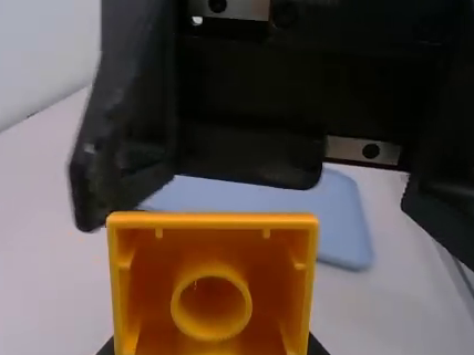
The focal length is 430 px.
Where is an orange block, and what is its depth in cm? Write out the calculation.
Pixel: (212, 289)
Edges: (115, 335), (307, 335)
Apparent size = 307 - 115 = 192 px
Real size ≈ 3.0 cm
Depth = focal length · real size / apparent size = 430 · 3.0 / 192 = 6.7 cm
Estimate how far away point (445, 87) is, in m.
0.117
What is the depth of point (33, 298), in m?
0.388
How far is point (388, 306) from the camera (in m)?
0.480
